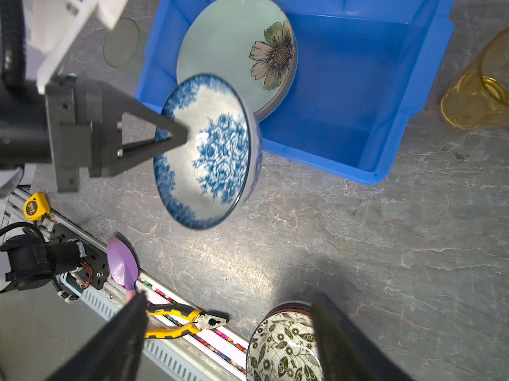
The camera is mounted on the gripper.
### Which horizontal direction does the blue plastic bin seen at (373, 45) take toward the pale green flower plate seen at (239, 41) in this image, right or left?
Left

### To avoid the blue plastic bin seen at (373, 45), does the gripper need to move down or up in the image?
Down

